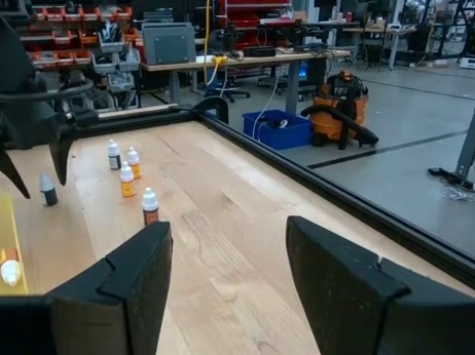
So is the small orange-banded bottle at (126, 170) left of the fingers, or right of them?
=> My answer: left.
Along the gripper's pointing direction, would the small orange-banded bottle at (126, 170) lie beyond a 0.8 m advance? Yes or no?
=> No.
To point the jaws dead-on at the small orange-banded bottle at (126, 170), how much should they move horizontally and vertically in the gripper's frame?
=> Go 0.109 m to the left and 0.106 m down.
